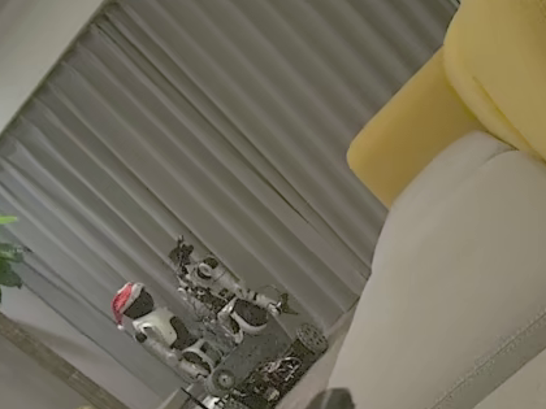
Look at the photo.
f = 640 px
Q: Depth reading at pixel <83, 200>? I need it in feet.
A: 14.2
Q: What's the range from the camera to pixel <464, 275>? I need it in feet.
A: 2.8
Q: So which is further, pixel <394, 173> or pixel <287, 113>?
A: pixel <287, 113>
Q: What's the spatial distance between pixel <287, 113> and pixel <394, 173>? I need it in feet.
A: 3.6
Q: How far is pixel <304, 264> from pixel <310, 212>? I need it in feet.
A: 1.0
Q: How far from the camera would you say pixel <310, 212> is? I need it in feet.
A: 13.2
